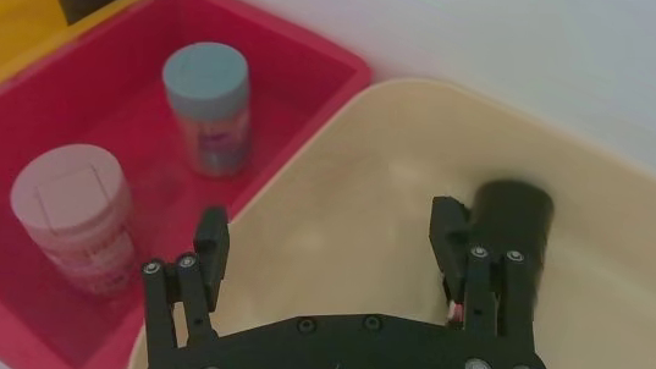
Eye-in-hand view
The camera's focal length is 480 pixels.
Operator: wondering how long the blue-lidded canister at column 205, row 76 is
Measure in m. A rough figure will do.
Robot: 0.09 m
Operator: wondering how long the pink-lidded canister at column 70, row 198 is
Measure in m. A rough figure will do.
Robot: 0.08 m
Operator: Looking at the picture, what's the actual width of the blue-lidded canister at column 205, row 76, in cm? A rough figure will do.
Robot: 4 cm
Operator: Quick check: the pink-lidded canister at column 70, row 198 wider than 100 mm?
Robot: no
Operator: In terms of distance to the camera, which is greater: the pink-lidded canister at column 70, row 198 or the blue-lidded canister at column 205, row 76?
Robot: the blue-lidded canister
